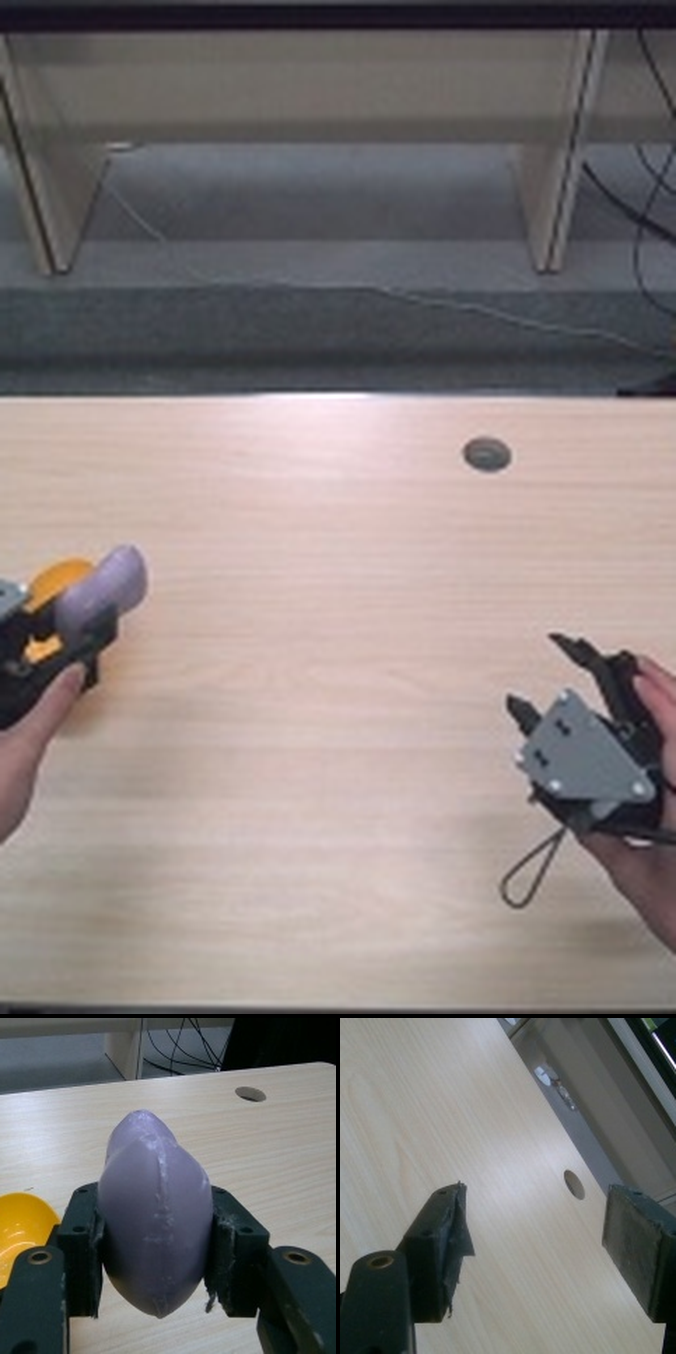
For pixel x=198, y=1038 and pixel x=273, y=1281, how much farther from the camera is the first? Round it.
106 inches
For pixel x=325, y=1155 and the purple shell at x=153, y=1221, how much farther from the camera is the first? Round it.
14 inches
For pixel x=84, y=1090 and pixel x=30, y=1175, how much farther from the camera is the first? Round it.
6 inches
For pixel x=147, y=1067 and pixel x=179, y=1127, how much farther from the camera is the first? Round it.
74 inches
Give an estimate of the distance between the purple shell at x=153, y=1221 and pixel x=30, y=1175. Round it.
11 inches
